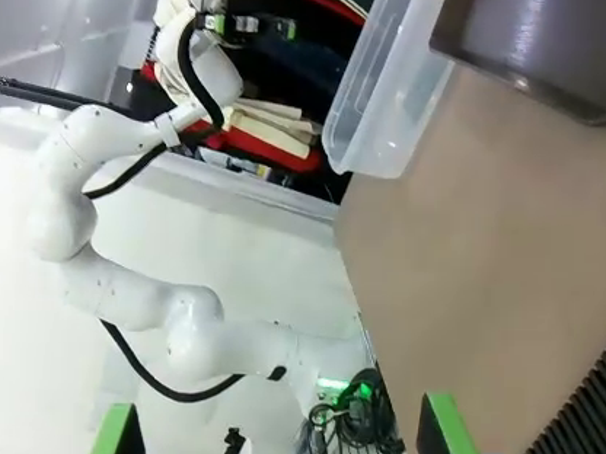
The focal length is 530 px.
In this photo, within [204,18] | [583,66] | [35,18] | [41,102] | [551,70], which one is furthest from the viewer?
[35,18]

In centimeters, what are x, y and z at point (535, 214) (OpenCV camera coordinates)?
(21.8, -1.4, 46.2)

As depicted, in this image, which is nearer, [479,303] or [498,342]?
[498,342]

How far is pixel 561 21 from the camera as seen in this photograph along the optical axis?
48.5cm

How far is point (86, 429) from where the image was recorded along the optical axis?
2346 millimetres

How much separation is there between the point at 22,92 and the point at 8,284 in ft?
2.780

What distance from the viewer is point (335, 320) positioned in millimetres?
2197

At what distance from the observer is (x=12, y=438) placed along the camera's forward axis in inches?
91.58

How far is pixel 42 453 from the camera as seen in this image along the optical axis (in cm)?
237.5

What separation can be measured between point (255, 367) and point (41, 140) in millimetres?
1527

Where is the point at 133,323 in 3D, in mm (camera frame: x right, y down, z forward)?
(-313, 177, 926)

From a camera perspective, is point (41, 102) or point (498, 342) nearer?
point (498, 342)

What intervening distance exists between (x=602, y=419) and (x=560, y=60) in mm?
356

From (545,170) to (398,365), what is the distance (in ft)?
0.985

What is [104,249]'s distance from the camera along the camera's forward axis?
6.489 feet

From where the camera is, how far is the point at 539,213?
455 mm

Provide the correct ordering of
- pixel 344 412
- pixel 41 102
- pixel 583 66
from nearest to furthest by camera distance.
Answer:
pixel 583 66, pixel 344 412, pixel 41 102

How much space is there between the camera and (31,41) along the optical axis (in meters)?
3.223

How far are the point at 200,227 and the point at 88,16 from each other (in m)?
3.357

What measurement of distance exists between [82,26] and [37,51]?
3.147ft

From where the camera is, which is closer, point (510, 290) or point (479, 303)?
point (510, 290)

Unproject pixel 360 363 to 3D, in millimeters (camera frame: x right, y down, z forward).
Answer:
(115, 267, 1009)

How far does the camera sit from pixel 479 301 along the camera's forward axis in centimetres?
50.9
